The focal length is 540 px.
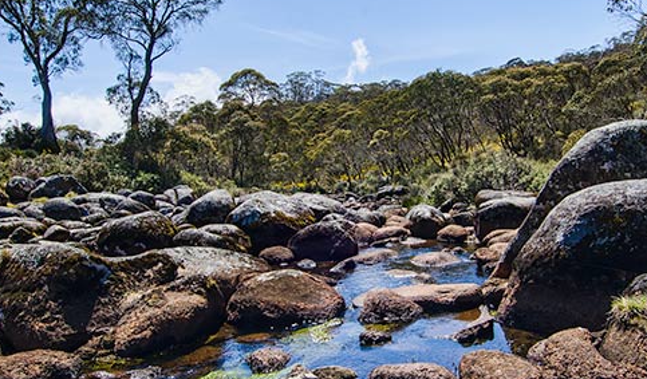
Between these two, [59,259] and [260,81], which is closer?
[59,259]

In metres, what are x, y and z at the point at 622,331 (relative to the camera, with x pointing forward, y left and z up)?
(6.85, -3.96, -1.88)

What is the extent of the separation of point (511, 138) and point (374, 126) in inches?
566

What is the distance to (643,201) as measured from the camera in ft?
27.3

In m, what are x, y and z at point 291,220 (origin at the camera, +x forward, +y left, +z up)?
(19.63, 1.12, -1.12)

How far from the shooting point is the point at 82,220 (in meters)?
25.2

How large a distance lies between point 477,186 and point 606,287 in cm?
2196

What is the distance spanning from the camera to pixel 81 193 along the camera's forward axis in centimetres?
3233

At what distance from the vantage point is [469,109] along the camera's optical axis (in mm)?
47251

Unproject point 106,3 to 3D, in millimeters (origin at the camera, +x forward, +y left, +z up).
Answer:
(42428, 16227, 14012)

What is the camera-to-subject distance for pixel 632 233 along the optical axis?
821cm

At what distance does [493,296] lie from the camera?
11.1 meters

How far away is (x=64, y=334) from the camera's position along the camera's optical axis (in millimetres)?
10038

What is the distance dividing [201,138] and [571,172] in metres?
34.0

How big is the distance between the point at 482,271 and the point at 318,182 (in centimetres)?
4942

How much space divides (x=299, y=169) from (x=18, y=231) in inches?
1615

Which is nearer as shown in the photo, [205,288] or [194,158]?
[205,288]

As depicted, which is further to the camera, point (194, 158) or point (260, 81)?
point (260, 81)

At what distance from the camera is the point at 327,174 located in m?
63.8

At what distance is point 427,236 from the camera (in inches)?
872

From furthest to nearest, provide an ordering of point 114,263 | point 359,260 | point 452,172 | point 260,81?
point 260,81, point 452,172, point 359,260, point 114,263

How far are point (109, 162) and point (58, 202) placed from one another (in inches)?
468

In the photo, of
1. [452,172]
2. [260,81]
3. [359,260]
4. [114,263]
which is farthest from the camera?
[260,81]
